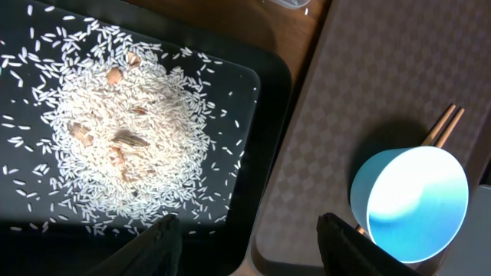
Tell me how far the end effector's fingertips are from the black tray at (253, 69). 151 millimeters
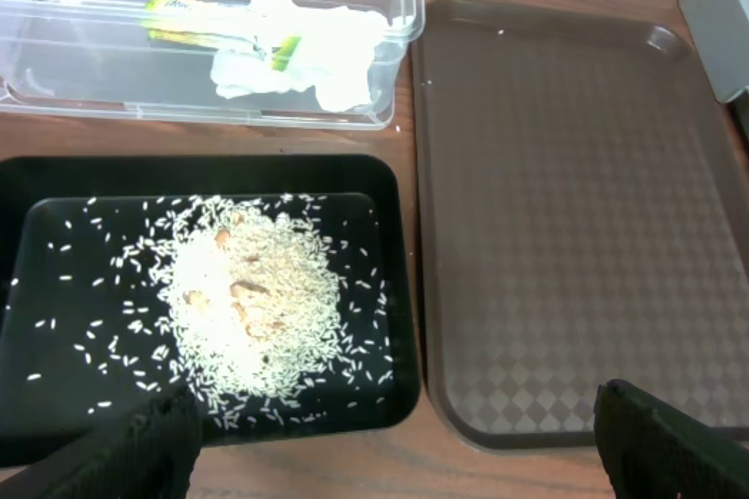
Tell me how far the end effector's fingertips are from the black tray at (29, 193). 344 millimeters
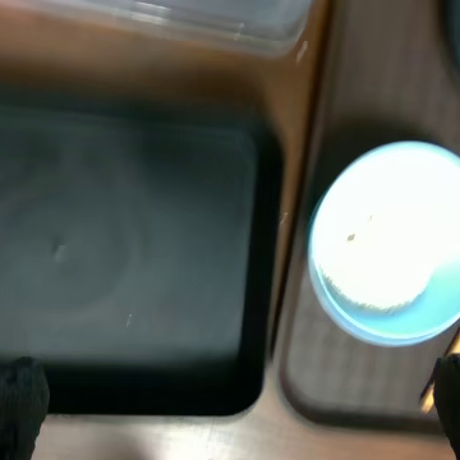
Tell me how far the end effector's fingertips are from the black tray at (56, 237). 206 millimeters
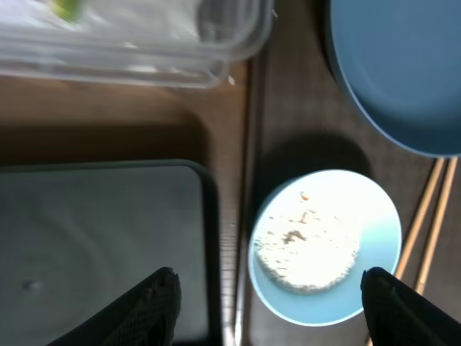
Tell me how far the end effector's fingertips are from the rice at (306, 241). 169 millimeters
